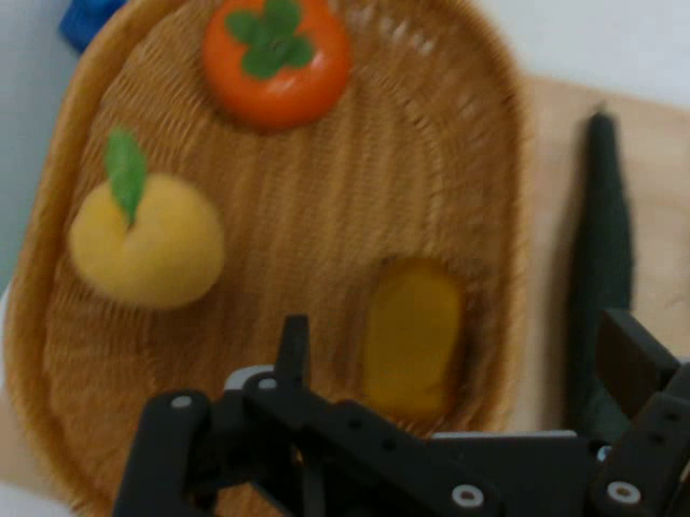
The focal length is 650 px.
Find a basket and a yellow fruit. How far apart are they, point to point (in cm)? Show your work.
Basket: at (322, 214), depth ≈ 41.1 cm
Yellow fruit: at (147, 252), depth ≈ 34.3 cm
Difference in the image plane ≈ 9.3 cm
Depth difference = 41.1 - 34.3 = 6.8 cm
Total distance = √(difference in the image plane² + depth difference²) = √(9.3² + 6.8²) = 11.5 cm
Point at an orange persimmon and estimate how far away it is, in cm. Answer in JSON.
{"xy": [278, 58], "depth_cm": 38.5}
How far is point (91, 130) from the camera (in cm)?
38.9
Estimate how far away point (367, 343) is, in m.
0.340
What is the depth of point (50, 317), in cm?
37.4
